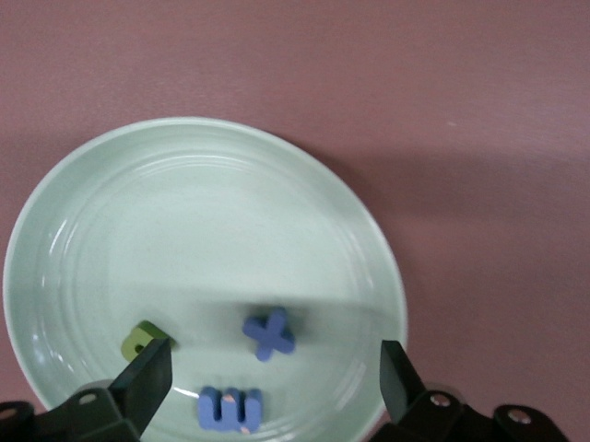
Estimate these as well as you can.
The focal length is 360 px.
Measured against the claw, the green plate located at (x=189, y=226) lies left.
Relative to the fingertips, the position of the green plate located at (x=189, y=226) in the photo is higher.
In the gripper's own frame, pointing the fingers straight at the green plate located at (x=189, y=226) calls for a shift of 0.046 m to the left and 0.059 m up.
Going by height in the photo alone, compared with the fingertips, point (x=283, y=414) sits lower.
